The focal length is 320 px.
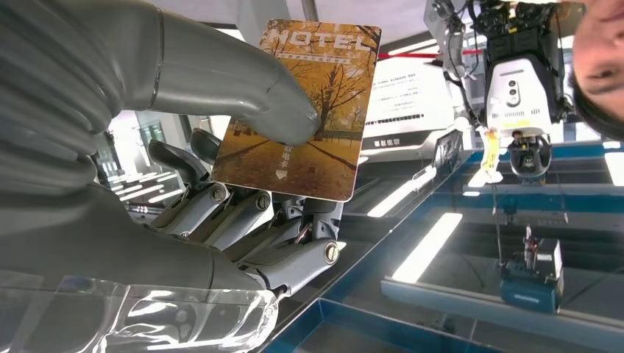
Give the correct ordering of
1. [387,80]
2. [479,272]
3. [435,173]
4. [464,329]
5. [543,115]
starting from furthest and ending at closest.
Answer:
1. [387,80]
2. [435,173]
3. [479,272]
4. [464,329]
5. [543,115]

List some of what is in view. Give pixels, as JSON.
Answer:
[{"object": "glossy rectangular card", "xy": [340, 99]}]

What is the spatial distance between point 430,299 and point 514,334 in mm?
538

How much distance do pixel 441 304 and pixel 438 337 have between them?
41.9 centimetres

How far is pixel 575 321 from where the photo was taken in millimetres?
1739

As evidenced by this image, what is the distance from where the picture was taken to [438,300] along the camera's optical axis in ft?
7.49

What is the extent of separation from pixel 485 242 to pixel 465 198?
1027 millimetres

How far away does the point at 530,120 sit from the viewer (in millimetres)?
1539

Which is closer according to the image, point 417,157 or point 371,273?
point 371,273

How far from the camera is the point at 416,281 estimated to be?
2539 millimetres

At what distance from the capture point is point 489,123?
1670 millimetres

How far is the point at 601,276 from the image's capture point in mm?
2447

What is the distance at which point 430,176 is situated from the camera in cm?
505.2

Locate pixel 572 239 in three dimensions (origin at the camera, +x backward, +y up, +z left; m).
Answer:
(-2.971, -0.557, -2.471)

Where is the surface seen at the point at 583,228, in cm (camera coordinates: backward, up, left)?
(-308.2, -46.9, -267.1)

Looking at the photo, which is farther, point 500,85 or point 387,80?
point 387,80

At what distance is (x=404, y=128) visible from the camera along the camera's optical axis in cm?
667.6

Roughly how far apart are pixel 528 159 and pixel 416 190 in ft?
10.45
